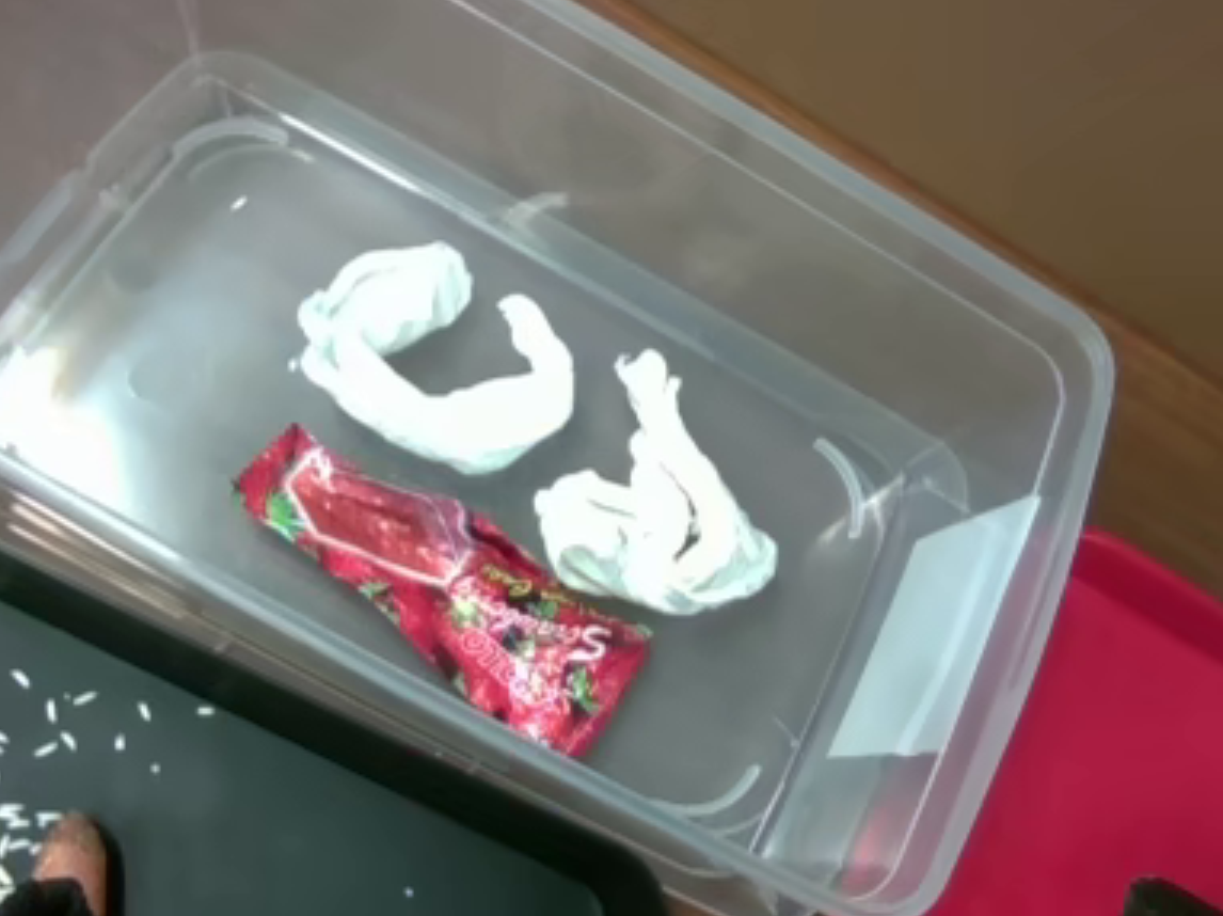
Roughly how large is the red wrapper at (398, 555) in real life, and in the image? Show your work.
Physical span ≈ 13.4 cm
Endpoints: (260, 459), (615, 705)
Apparent span = √((615 - 260)² + (705 - 459)²) = 432 px
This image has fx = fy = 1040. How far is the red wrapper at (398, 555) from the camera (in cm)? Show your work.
Depth = focal length · physical span / apparent span = 1040 · 13.4 / 432 = 32.3 cm
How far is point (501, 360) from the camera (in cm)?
35.7
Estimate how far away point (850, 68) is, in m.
0.396
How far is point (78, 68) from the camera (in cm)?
31.4
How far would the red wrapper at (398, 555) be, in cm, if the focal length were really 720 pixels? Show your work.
Depth = focal length · physical span / apparent span = 720 · 13.4 / 432 = 22.3 cm
